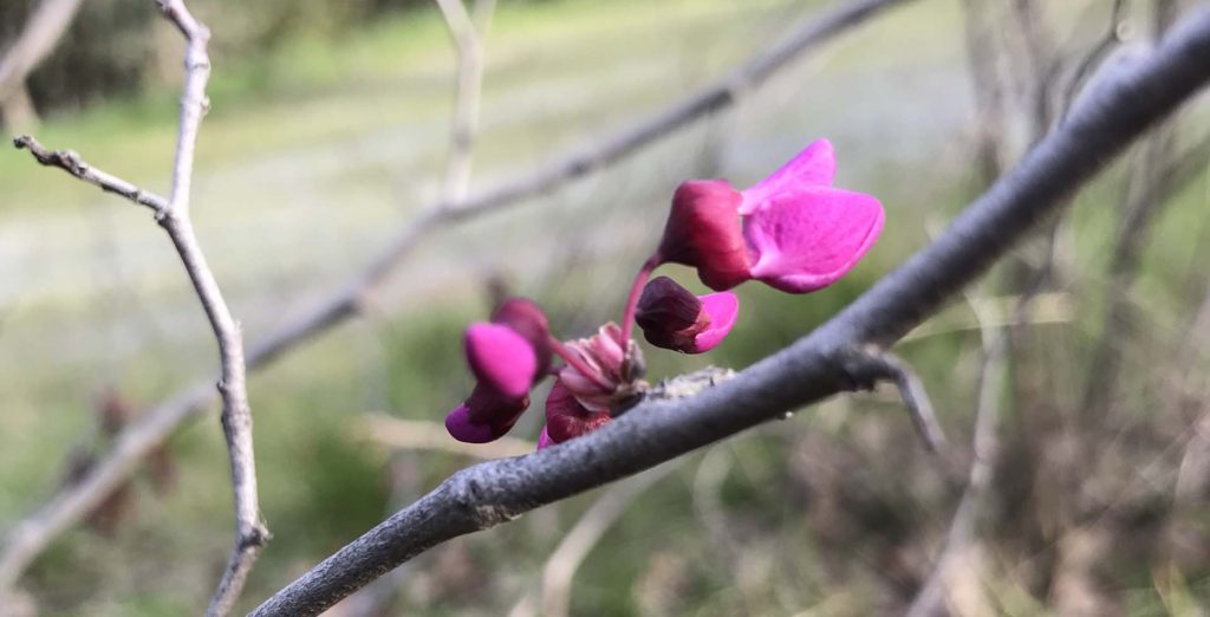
The overall length of the pink flower cluster on branch at (670, 313) works out to twenty-six millimetres.
